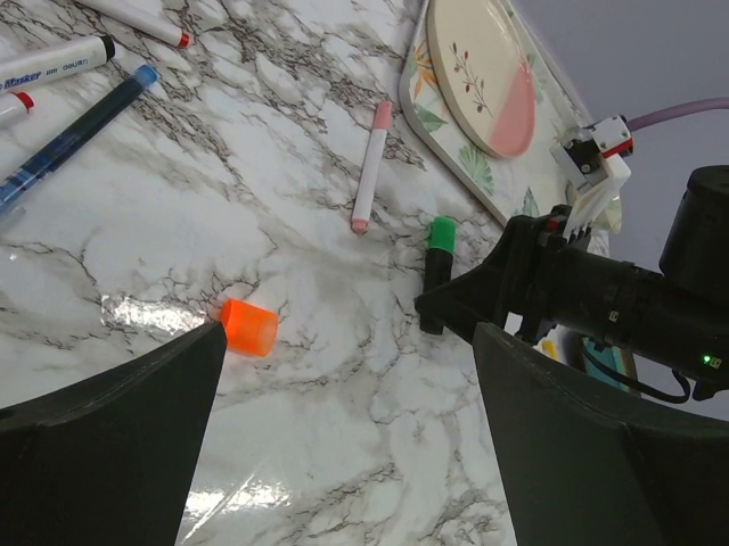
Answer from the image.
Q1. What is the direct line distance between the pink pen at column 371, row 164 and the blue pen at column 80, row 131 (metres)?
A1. 0.201

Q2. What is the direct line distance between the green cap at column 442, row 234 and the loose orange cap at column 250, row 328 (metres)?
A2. 0.212

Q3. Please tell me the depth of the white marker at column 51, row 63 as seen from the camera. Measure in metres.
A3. 0.202

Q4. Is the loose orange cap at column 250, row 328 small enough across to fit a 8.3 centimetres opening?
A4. yes

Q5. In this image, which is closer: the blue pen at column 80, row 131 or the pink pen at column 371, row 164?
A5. blue pen

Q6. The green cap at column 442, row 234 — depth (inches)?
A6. 15.7

